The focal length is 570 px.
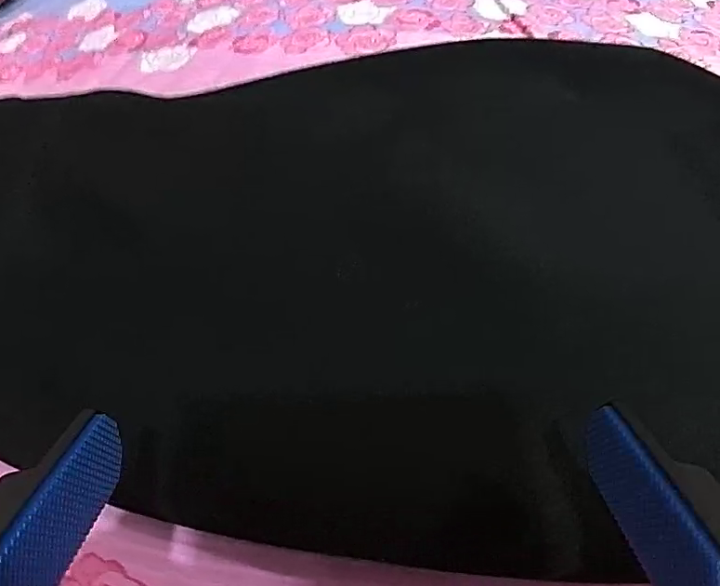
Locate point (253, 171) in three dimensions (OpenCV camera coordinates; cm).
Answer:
(-4.1, -4.6, 21.2)

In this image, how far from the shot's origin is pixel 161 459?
5.98 inches

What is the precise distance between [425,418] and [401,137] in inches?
4.45

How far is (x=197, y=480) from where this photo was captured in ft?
0.487

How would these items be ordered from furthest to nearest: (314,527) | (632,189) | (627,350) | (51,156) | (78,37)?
(78,37) > (51,156) > (632,189) > (627,350) > (314,527)

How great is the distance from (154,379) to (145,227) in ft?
0.204

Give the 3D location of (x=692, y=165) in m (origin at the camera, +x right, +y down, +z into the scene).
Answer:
(0.136, -0.049, 0.200)

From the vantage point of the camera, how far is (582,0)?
1.110 ft

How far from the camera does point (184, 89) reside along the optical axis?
299mm

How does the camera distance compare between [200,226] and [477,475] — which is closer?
[477,475]

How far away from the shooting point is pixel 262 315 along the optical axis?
17.6cm

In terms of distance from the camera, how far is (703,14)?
0.327 meters

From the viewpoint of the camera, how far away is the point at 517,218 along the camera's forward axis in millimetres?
193

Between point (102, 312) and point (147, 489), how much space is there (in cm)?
6.5

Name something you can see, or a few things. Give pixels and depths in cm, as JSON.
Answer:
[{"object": "black pants", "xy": [353, 270], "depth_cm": 18.5}]

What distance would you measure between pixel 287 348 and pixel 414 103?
11.8 centimetres

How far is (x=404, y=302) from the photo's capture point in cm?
17.6

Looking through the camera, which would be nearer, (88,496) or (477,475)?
(88,496)
